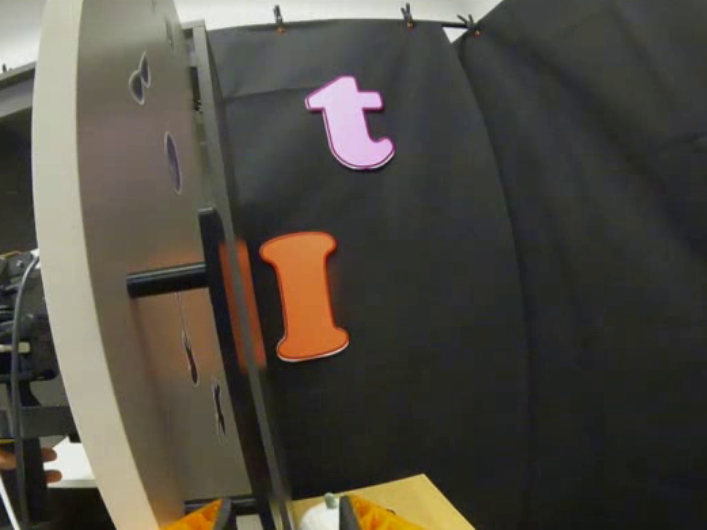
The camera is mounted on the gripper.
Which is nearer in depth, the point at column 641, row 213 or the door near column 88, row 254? the door near column 88, row 254
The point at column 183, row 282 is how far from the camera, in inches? about 5.1 in
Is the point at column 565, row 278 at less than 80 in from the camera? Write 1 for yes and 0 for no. 1
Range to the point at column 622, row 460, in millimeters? about 787 mm
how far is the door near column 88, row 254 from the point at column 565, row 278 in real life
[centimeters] about 107.2 cm
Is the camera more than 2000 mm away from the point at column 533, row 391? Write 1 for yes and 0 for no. 0
